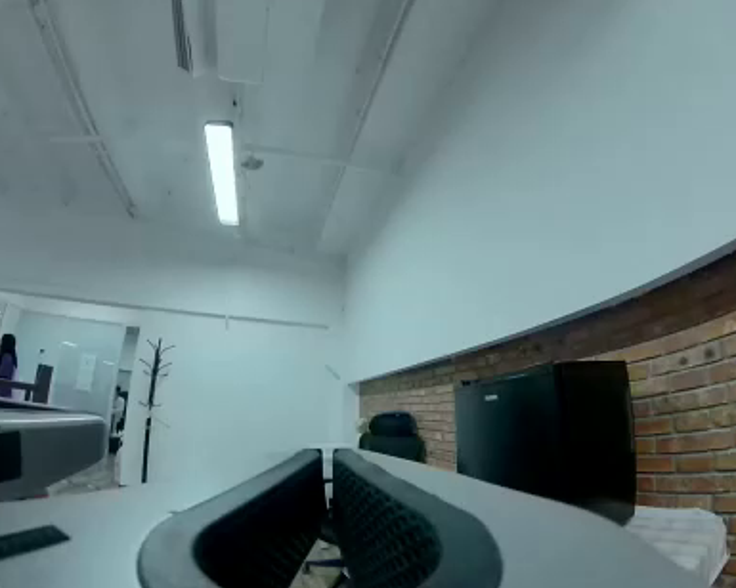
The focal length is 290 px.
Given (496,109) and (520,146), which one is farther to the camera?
(496,109)

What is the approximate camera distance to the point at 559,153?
3.326ft

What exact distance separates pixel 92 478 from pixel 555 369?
4309mm

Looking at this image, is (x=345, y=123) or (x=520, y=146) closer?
(x=520, y=146)

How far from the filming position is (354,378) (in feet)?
9.994

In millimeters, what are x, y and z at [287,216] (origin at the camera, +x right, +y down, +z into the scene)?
(-942, -936, 3317)

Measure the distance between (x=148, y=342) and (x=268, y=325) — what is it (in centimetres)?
143.7

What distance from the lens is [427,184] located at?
6.636 ft

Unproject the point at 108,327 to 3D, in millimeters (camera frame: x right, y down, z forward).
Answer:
(-4576, 550, 3902)

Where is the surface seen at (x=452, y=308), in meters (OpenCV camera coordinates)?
(0.480, 0.079, 1.642)

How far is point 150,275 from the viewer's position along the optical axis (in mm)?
2975

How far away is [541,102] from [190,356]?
362.6cm

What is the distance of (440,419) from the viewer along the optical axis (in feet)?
5.901

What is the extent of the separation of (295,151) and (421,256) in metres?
1.317

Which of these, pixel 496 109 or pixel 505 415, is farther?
pixel 496 109

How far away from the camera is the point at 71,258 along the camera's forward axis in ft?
8.597

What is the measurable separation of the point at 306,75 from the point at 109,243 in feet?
10.623

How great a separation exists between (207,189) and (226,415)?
257.7cm

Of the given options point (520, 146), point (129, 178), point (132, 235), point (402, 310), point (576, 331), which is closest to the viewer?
point (576, 331)

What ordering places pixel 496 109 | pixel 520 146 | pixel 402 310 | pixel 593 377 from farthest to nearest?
pixel 402 310 > pixel 496 109 > pixel 520 146 > pixel 593 377

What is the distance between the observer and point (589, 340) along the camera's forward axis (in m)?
0.983

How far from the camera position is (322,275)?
149.66 inches

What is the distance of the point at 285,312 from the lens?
3.452 meters
